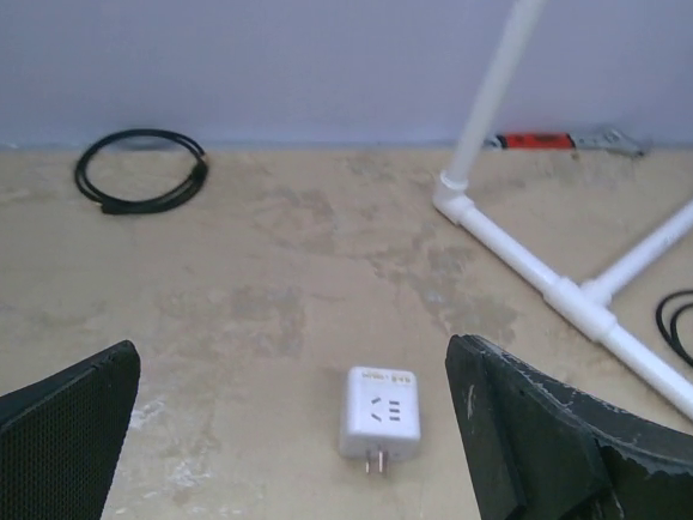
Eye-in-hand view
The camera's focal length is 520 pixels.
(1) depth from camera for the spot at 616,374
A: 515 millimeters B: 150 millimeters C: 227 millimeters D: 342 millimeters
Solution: A: 515 millimeters
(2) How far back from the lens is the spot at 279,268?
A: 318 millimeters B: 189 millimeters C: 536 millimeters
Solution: C: 536 millimeters
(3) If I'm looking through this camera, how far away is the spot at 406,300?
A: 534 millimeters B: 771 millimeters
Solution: A: 534 millimeters
